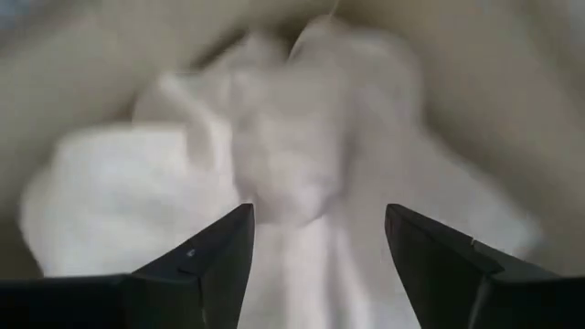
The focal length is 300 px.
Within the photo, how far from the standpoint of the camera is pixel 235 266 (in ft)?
0.265

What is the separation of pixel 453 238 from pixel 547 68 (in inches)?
3.89

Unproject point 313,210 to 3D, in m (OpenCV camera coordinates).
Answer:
(0.011, 0.032, 0.208)

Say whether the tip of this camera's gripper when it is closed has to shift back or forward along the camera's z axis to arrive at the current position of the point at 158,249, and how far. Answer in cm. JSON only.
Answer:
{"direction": "forward", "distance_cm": 8.9}

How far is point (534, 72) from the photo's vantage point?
128mm

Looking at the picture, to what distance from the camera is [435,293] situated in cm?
7.6

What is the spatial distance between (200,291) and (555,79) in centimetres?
15.5

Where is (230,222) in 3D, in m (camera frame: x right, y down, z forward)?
(-0.020, 0.016, 0.085)

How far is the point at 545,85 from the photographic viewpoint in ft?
0.419

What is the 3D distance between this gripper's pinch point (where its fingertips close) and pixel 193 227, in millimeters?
131

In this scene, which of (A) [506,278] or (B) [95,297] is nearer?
(B) [95,297]

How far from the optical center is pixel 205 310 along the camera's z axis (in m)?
0.061

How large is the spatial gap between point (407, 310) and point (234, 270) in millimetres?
140

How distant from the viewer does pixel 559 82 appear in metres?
0.123

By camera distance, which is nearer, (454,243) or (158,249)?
(454,243)

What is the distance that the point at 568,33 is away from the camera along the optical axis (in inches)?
4.30

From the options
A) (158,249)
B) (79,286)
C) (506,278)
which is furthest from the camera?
(158,249)

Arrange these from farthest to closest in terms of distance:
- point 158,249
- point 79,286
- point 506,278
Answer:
point 158,249
point 506,278
point 79,286

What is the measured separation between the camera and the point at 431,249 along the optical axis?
0.076m

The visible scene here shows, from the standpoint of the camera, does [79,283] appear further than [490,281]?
No

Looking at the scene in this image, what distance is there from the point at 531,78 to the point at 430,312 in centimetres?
11.6

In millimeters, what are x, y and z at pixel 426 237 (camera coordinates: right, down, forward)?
(34, 19, 79)

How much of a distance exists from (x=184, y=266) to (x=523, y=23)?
0.496 feet

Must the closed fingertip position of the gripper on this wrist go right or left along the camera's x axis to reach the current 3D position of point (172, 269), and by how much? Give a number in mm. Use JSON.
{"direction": "left", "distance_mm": 36}

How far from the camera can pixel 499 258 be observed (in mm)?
67

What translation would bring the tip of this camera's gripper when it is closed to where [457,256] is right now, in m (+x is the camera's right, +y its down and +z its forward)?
(0.026, 0.002, -0.042)

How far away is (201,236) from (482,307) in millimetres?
65
